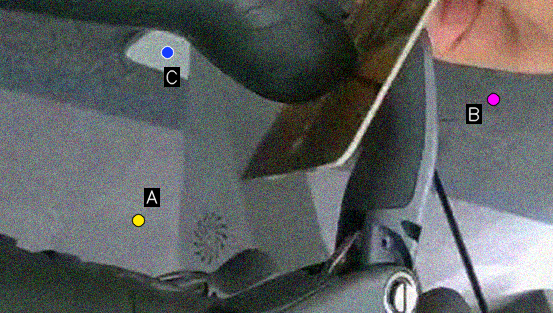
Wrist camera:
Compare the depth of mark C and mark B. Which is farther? Mark B.
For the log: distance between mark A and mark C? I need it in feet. 3.1 feet.
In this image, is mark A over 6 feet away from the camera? Yes.
